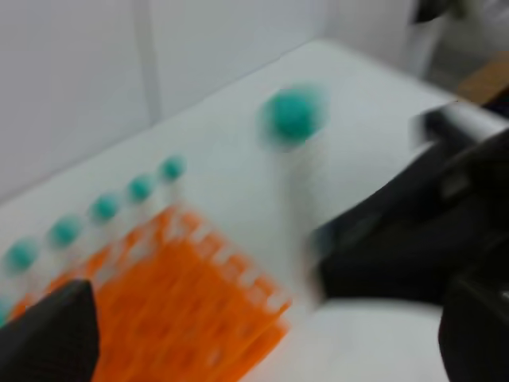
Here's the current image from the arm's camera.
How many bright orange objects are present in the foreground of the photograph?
There is one bright orange object in the foreground.
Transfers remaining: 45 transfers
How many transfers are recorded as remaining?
45 transfers
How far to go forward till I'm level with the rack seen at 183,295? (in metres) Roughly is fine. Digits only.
0.27
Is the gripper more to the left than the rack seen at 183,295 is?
no
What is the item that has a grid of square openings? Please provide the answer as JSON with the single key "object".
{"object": "rack"}
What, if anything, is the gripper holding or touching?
A tube with a teal cap
